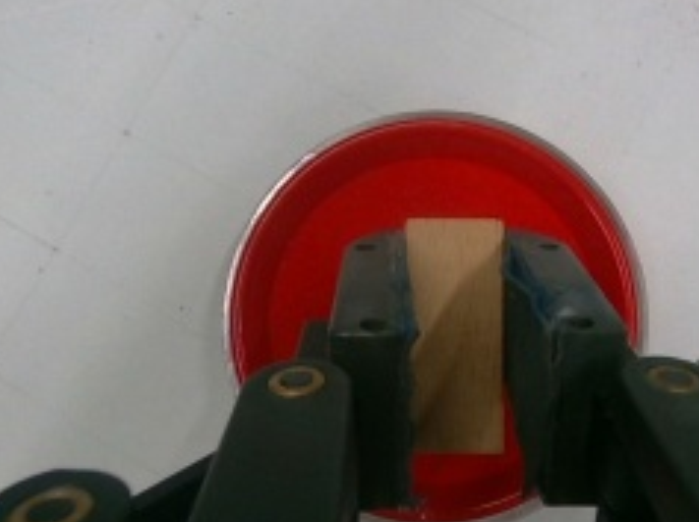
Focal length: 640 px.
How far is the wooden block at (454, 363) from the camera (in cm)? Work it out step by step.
Physical span ≈ 3.6 cm
Endpoints: (454, 219), (454, 449)
Apparent span = 449 − 219 = 230 px
Depth = focal length × physical span ÷ apparent span = 640 × 3.6 ÷ 230 = 10.0 cm
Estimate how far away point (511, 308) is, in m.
0.094
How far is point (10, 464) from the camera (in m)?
0.137
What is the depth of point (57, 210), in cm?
14.1
